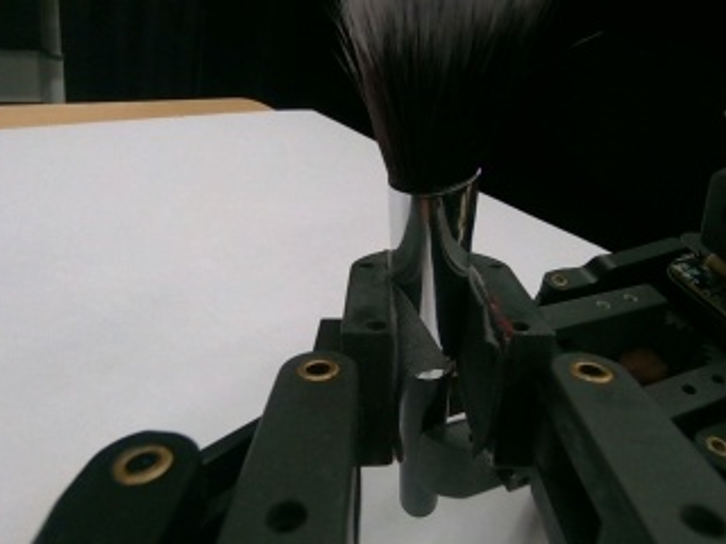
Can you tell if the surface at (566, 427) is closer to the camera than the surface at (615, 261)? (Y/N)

Y.

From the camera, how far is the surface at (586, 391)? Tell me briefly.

The camera is 67 millimetres from the surface at (586, 391).

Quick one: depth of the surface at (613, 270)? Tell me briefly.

I'd say 159 millimetres.

